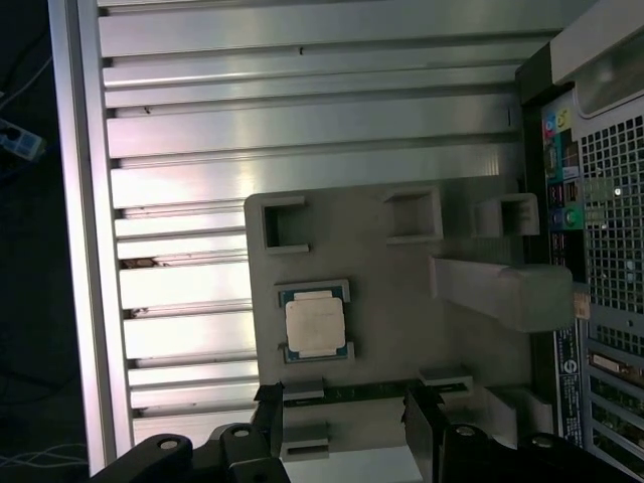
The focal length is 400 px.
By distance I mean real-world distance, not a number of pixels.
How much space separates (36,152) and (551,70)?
1.244 metres

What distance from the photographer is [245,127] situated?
312 mm

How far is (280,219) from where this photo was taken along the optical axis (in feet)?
1.012

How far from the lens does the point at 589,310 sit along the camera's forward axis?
0.265 metres

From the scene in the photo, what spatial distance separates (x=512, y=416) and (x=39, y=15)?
1.444 m

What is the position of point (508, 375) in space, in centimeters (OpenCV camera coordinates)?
(14.9, 10.3, 31.5)

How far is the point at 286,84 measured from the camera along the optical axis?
1.026ft

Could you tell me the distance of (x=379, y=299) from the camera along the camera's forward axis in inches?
12.27

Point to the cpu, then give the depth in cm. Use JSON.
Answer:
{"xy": [314, 324], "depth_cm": 29.6}

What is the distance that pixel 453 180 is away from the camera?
0.311 meters

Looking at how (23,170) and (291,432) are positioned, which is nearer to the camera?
(291,432)

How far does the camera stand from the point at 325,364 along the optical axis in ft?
1.020

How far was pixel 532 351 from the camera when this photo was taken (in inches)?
12.31

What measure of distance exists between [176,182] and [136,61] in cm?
10.0

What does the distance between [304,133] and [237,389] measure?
21.0cm

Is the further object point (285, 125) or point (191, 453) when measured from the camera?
point (285, 125)

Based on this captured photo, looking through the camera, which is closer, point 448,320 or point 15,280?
point 448,320

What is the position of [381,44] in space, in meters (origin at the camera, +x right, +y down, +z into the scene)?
(0.048, -0.161, 0.315)
